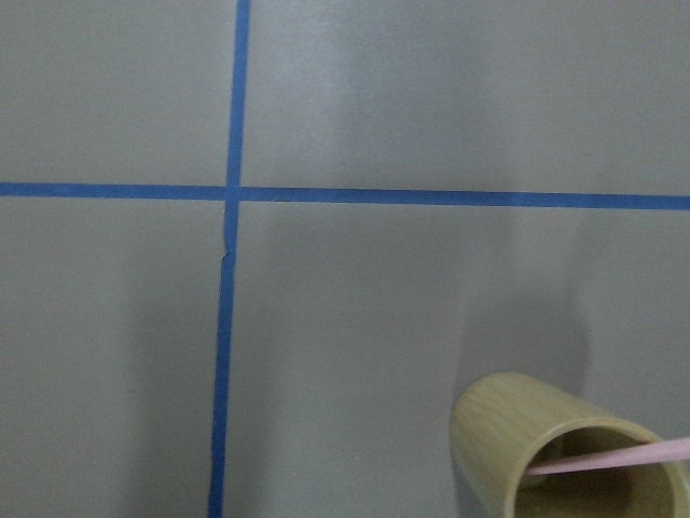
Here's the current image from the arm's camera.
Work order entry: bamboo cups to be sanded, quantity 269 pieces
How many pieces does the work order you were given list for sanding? The work order lists 269 pieces.
I want to know how far the point at [416, 78] is from the camera. A rough figure will do. 36 cm
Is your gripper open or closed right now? I can't tell, because no gripper jaws can be clearly made out in this view.
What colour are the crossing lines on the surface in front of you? The crossing lines are blue.
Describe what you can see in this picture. A tan cup with a thin pink object reaching into its opening is at the lower right of a pale grey surface marked with crossing blue lines.
